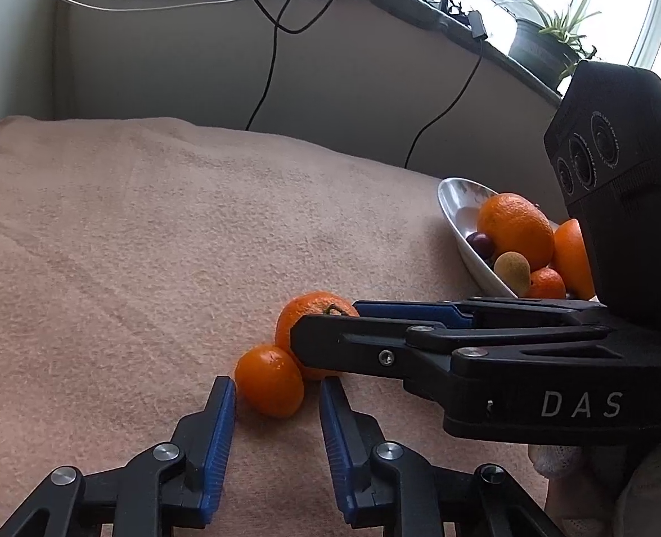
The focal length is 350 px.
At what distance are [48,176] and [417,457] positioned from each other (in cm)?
24.5

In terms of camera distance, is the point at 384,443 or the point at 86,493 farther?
the point at 384,443

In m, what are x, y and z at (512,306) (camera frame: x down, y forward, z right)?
(0.014, 0.136, 0.080)

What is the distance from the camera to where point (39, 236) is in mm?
133

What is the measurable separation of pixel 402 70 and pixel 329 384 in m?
0.43

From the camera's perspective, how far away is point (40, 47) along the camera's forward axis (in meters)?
0.22

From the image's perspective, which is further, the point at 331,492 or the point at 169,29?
the point at 169,29

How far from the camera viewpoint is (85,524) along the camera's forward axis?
0.05 meters

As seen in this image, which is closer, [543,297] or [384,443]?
[384,443]

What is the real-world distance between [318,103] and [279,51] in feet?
0.28

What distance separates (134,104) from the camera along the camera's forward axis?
13.64 inches

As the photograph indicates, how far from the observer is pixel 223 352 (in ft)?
0.44

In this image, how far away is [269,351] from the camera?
0.12 metres

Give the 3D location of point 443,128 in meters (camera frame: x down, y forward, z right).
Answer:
(-0.214, 0.482, 0.177)

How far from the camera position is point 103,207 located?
6.46 inches

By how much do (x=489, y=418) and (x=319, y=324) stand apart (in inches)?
2.69

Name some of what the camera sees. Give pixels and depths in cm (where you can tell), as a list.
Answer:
- plate (459,214): 28.2 cm
- peach blanket (86,261): 13.6 cm
- small tangerine (268,379): 11.8 cm
- potted plant (542,44)

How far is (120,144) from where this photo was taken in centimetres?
21.1
